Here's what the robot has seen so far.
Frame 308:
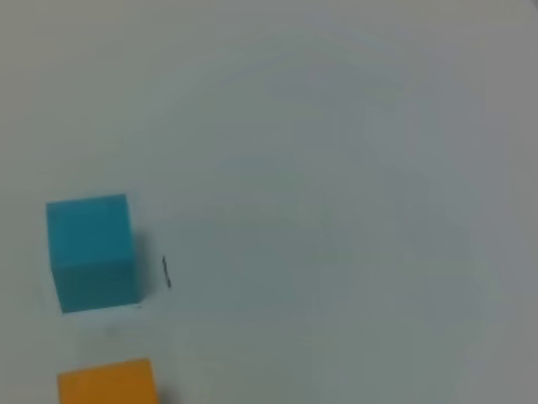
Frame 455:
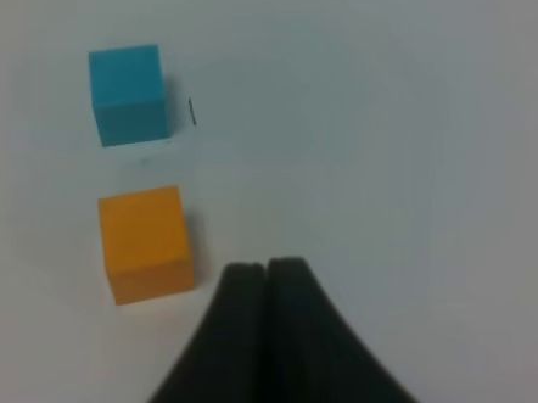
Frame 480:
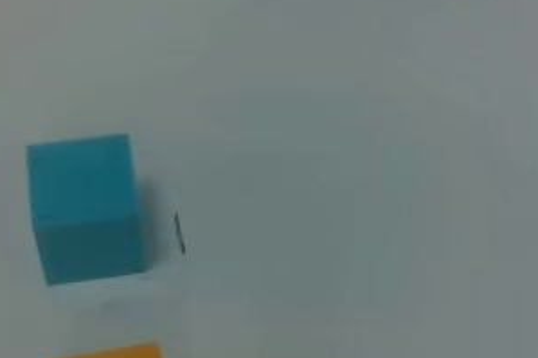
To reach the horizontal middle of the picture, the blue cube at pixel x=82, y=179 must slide right.
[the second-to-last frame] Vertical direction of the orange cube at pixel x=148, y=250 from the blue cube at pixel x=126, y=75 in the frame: down
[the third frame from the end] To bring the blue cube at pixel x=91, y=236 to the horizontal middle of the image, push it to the right.
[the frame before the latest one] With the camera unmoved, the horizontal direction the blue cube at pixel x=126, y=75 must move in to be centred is right.
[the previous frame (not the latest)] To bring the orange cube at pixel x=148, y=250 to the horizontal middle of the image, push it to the right.
